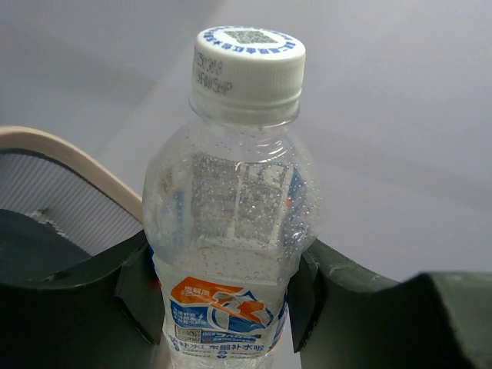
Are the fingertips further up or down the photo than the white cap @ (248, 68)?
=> down
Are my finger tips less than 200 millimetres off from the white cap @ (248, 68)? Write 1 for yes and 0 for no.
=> 1
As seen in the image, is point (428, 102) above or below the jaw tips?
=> above
